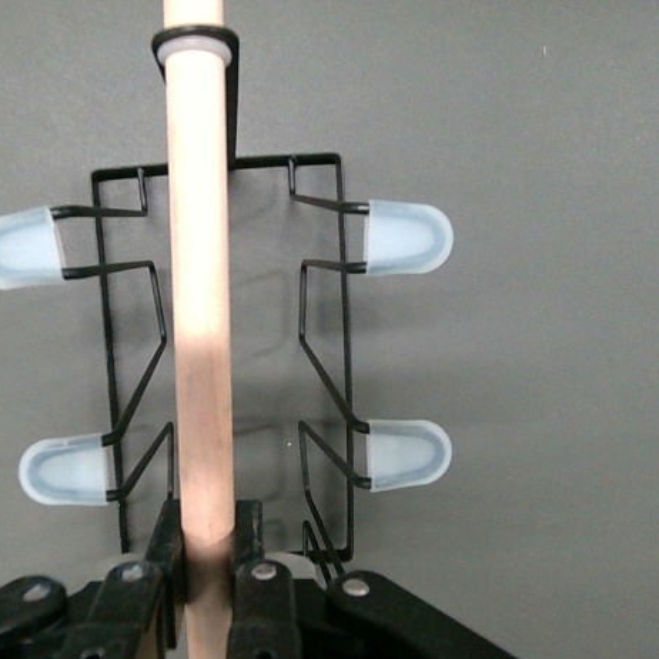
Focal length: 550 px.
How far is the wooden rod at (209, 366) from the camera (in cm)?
13.0
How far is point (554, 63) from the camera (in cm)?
29.3
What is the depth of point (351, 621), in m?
0.104
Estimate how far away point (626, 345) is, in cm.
31.4
